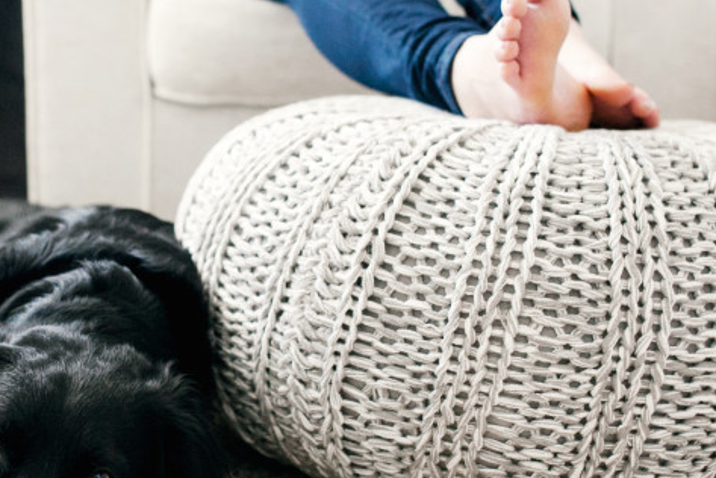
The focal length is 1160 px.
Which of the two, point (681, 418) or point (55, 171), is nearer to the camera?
point (681, 418)

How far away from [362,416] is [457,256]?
0.17m

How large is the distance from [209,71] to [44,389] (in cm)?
83

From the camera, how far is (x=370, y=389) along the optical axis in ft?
3.47

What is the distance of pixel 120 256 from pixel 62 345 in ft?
0.71

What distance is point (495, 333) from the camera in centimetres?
102

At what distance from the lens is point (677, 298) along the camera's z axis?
103 centimetres

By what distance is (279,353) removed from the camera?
1.10 metres

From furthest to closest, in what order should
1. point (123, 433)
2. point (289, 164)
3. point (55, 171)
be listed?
1. point (55, 171)
2. point (289, 164)
3. point (123, 433)

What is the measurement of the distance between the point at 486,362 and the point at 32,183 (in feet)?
3.30

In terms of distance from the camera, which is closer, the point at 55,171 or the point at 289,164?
the point at 289,164

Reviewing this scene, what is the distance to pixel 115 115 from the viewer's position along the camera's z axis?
179 cm

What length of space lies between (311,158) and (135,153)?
0.74 meters

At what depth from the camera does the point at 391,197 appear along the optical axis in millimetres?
1058

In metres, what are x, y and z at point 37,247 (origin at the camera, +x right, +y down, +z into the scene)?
(-0.35, 0.01, 1.25)

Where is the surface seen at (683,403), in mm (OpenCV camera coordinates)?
(273, 138, 1050)

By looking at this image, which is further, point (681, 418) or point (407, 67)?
point (407, 67)

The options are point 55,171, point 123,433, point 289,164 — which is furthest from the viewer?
point 55,171

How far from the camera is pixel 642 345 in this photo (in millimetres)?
1027

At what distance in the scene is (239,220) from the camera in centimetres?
116

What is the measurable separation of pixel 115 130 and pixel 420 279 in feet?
2.94

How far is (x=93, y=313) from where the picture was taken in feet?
3.60

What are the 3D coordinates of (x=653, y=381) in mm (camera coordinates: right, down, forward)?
(246, 120, 1038)
